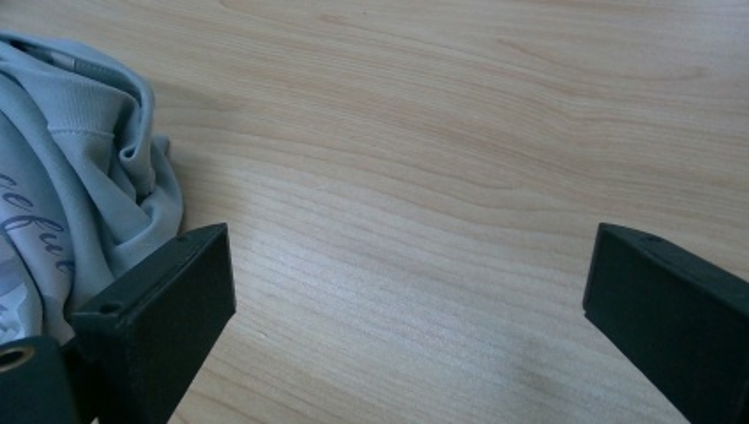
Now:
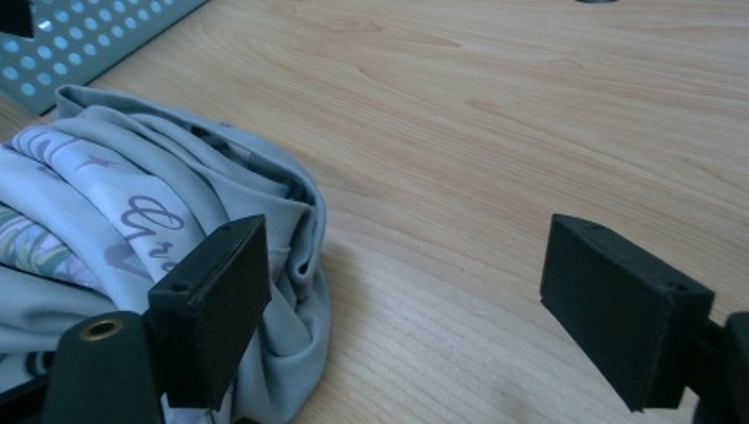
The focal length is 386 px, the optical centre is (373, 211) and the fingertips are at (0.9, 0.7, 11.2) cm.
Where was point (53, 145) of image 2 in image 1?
out of view
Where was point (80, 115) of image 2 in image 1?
out of view
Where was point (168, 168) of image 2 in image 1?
out of view
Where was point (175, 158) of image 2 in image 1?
out of view
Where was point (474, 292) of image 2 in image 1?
[316, 171]
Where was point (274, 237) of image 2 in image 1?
[89, 119]
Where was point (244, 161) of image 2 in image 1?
[70, 70]
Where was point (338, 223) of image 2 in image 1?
[196, 137]
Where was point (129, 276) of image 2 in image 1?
out of view
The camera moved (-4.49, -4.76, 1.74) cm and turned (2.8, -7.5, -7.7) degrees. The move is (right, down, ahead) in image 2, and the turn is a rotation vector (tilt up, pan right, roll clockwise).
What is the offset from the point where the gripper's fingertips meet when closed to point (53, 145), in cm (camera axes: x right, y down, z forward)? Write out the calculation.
In image 1: out of view, so can't triangulate
Depth ≈ 14.8 cm
Right of the camera = (x - centre x) * depth / focal length = (53 - 373) * 14.8 / 386 = -12.3 cm
Down from the camera = (y - centre y) * depth / focal length = (145 - 211) * 14.8 / 386 = -2.5 cm
Offset = (right, down, depth) - fingertips = (-12.3, -2.5, 14.8) - (0.9, 0.7, 11.2) = (-13.2, -3.2, 3.6) cm
Between the fingers? no
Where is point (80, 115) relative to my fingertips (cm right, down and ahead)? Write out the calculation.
In image 1: out of view, so can't triangulate
Depth ≈ 17.3 cm
Right of the camera ≈ -13.3 cm
Down from the camera ≈ -4.4 cm
Offset = (right, down, depth) - fingertips = (-13.3, -4.4, 17.3) - (0.9, 0.7, 11.2) = (-14.2, -5.1, 6.1) cm
Between the fingers? no
